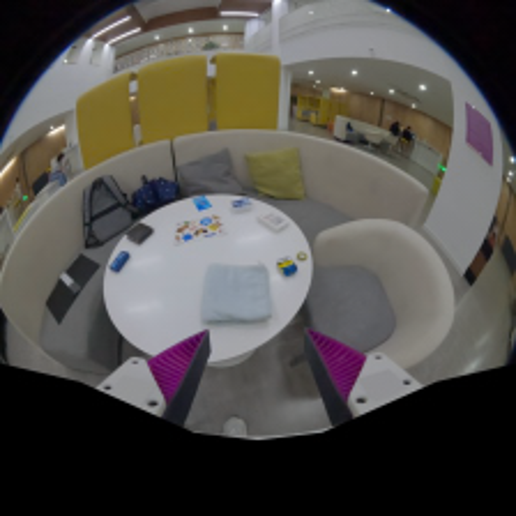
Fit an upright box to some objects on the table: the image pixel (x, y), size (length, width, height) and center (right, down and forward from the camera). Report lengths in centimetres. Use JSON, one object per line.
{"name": "light blue folded cloth", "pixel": [231, 293], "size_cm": [20.2, 19.9, 1.8], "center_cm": [-6.3, 10.1, 59.9]}
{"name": "blue and yellow box", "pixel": [286, 268], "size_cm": [5.6, 5.0, 2.5], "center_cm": [9.3, 3.3, 65.8]}

